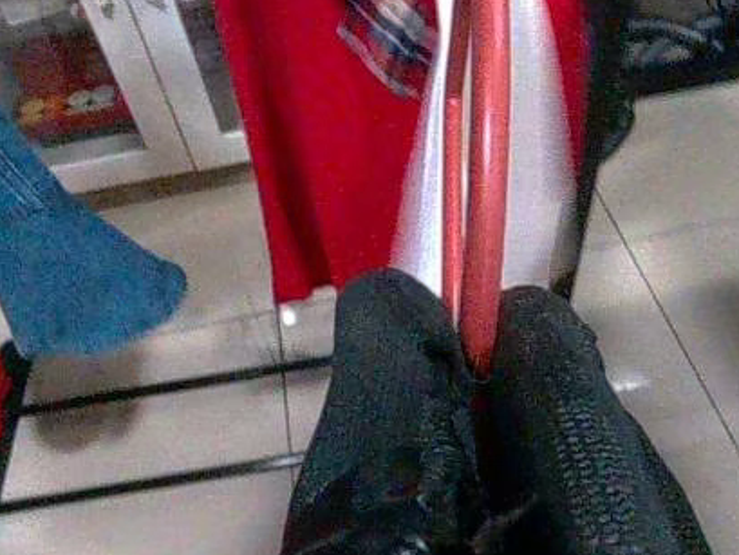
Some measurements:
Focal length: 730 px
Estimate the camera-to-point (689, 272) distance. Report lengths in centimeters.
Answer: 103.9 cm
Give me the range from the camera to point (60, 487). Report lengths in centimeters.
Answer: 94.2 cm
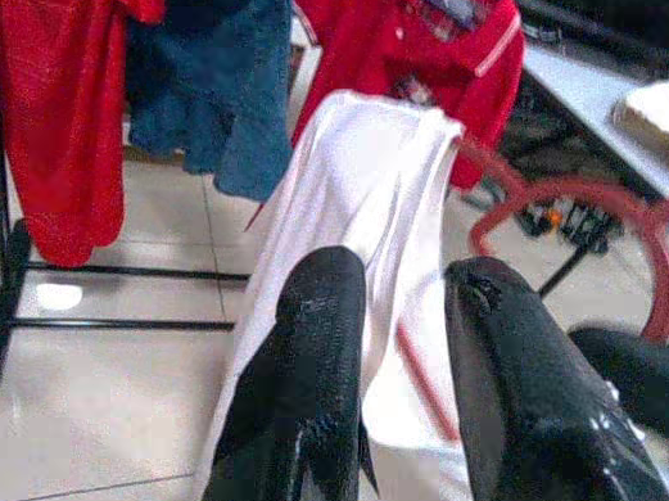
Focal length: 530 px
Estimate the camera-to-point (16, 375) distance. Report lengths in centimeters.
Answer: 88.6 cm
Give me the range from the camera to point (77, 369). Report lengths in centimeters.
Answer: 92.5 cm
